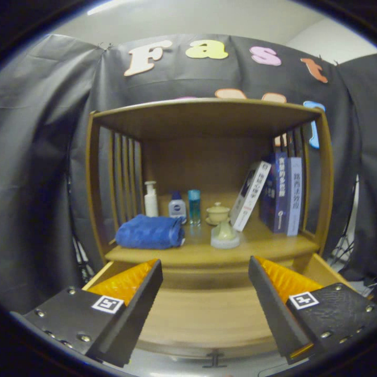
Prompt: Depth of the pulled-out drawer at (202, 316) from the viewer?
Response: Around 24.6 centimeters

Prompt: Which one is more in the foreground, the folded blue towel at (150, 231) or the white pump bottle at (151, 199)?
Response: The folded blue towel

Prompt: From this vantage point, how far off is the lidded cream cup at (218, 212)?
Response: Around 55.2 centimeters

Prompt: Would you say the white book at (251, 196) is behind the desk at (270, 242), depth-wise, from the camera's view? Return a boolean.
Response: True

